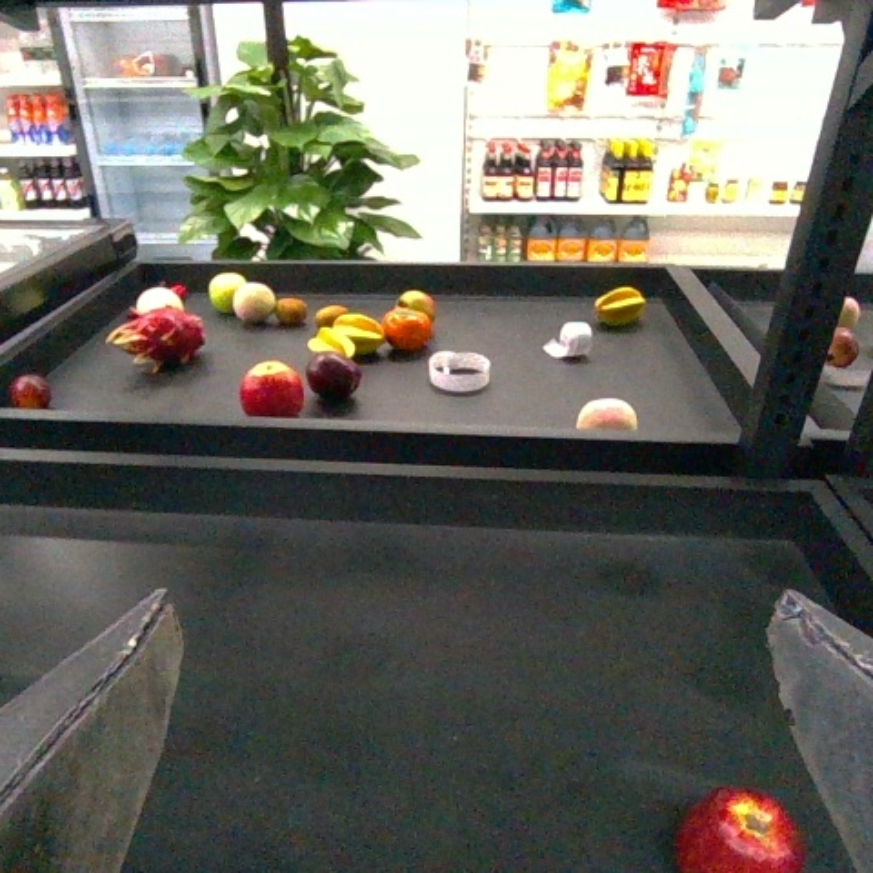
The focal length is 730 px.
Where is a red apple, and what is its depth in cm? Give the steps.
Location: (739, 833)
Opposite edges: (679, 830), (797, 830)
Size in the image = 797 - 679 = 118 px
Physical size: about 7.1 cm
Depth = focal length * physical size / size in the image = 730 * 7.1 / 118 = 43.9 cm
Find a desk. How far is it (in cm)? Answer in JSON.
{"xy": [451, 730], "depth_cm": 59.5}
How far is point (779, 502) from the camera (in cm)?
77.7
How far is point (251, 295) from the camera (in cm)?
134.5
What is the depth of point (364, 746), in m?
0.583
